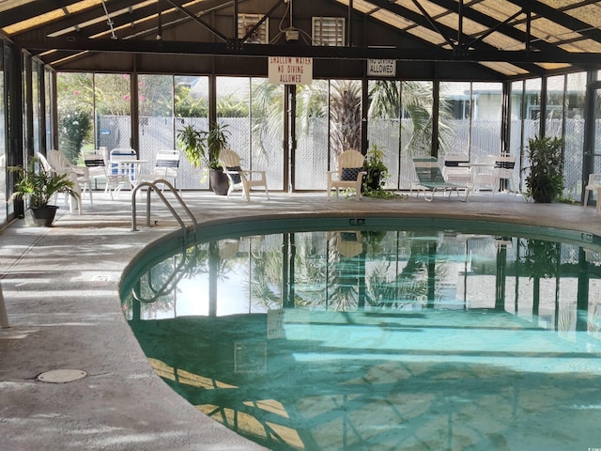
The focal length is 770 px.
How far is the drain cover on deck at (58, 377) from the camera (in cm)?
373.6
